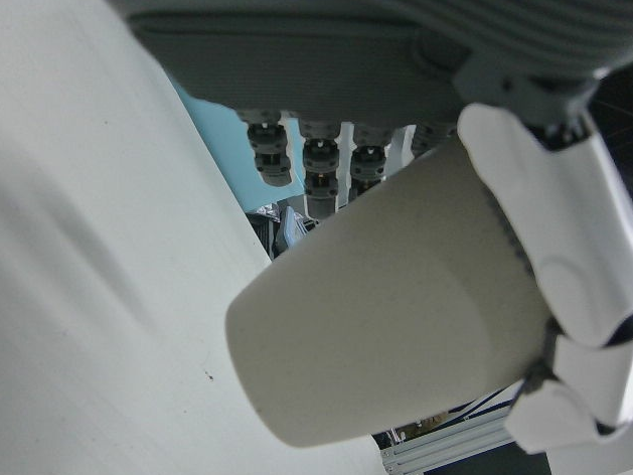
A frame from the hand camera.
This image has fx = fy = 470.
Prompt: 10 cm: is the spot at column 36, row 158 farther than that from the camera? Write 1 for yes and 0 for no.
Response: 1

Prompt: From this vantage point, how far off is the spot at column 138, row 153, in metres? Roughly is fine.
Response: about 0.38 m

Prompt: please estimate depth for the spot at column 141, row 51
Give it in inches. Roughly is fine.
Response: about 19 in

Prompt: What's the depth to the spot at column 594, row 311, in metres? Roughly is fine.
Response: about 0.07 m

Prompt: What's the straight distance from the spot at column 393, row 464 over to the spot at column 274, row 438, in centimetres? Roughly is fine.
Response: about 53 cm

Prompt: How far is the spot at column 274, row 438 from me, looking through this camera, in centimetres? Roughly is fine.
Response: about 42 cm

